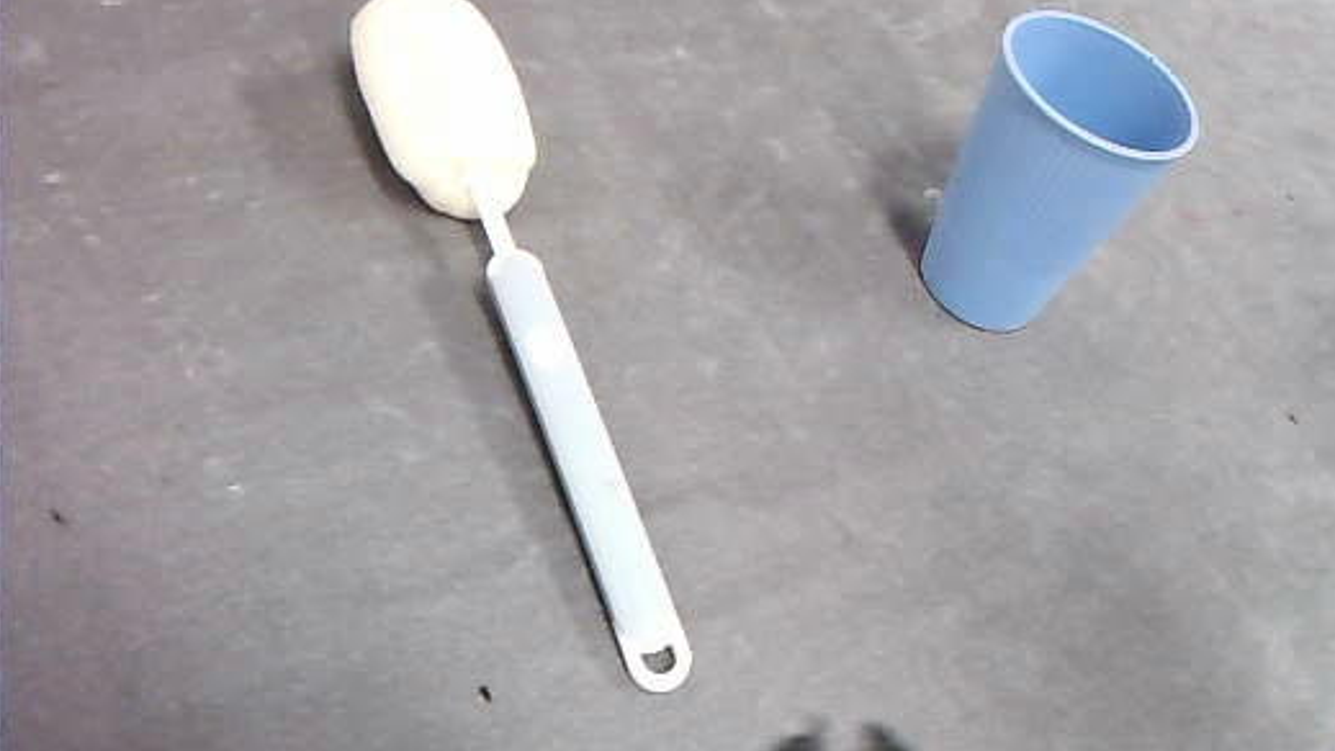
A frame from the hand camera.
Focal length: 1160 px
- I'm curious how wide the cup is. Answer in mm.
- For the cup, the width is 72 millimeters.
- Find the distance between the brush and the camera. Answer in mm.
- Measured from the camera, the brush is 376 millimeters away.
- Measure longest side of the cup. Answer in mm.
- The estimated length of the cup is 127 millimeters.
